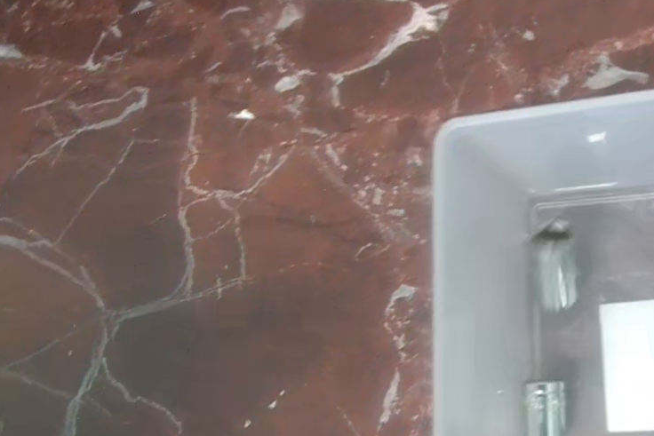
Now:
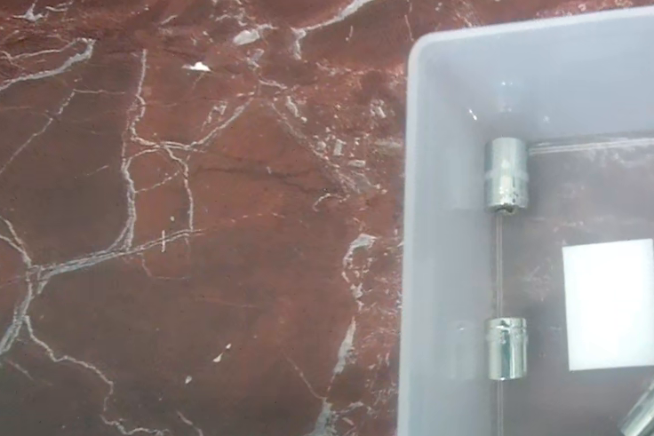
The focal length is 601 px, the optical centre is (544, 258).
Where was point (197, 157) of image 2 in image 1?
[246, 206]
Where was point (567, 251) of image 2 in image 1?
[604, 309]
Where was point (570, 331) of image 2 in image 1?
[608, 391]
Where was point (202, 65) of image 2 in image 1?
[246, 113]
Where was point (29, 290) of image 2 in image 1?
[104, 334]
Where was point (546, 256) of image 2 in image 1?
[583, 311]
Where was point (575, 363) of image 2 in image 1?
[613, 424]
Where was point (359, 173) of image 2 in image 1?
[398, 223]
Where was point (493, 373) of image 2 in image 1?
[531, 435]
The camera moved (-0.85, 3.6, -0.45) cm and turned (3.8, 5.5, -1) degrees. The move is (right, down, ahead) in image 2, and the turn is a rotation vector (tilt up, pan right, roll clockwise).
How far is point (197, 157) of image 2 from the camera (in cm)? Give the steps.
Match in image 1: (246, 206)
Lens distortion: small, but non-square pixels can throw off triangulation
Estimated depth ≈ 27.8 cm
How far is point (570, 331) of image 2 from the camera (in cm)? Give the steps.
Match in image 1: (608, 391)
Lens distortion: small, but non-square pixels can throw off triangulation
Estimated depth ≈ 23.3 cm
